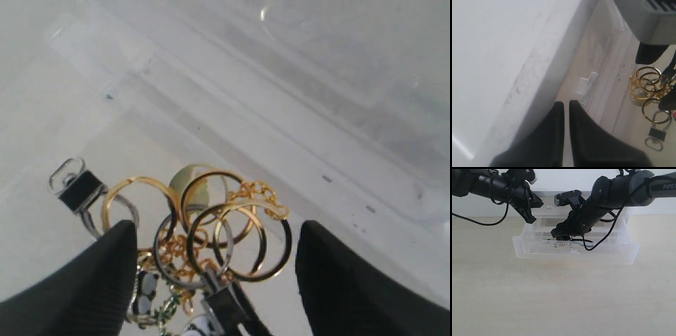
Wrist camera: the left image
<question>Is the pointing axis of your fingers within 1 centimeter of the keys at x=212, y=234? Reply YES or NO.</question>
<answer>NO</answer>
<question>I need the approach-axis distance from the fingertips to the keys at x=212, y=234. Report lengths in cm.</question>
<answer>4.2 centimeters</answer>
